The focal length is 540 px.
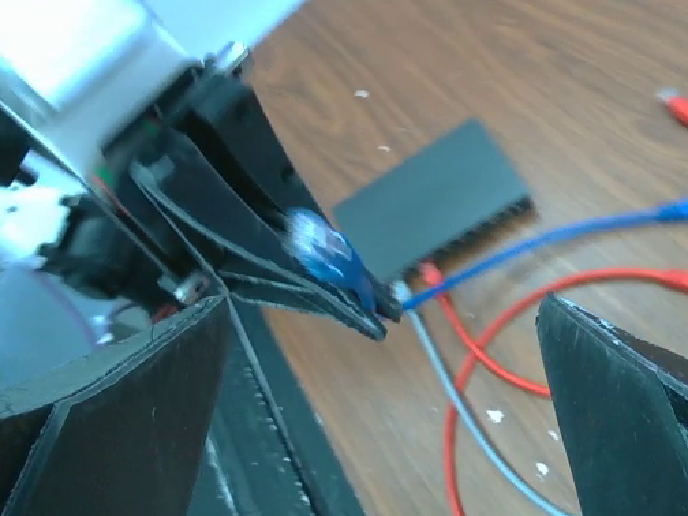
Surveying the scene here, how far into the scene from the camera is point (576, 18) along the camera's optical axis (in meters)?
0.487

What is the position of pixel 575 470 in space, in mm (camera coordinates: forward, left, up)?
(119, -53, -48)

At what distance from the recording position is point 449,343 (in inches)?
16.77

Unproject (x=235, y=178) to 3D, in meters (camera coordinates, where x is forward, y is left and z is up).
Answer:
(0.216, 0.043, 0.032)

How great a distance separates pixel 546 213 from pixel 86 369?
395 millimetres

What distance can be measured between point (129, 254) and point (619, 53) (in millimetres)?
480

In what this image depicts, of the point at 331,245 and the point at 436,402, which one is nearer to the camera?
the point at 331,245

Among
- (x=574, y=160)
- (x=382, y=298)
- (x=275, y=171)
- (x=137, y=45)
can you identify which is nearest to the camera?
(x=137, y=45)

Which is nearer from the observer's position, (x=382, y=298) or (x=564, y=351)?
(x=564, y=351)

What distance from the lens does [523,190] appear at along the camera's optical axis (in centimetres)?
41.7

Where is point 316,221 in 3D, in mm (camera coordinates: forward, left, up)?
(227, 11, 15)

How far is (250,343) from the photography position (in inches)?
20.90

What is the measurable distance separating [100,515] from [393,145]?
0.484m

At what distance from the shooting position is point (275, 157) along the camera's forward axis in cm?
21.4

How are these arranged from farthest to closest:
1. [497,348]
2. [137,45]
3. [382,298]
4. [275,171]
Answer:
1. [497,348]
2. [382,298]
3. [275,171]
4. [137,45]

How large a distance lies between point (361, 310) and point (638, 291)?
0.244 metres

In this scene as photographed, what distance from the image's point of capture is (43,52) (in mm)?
144

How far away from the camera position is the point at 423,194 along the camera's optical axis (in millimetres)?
465

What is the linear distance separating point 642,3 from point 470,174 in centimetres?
23.0

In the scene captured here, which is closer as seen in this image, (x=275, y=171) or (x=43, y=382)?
(x=43, y=382)

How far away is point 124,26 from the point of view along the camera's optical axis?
0.151 metres

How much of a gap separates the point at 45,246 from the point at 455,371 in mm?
356

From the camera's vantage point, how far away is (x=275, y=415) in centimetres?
48.3
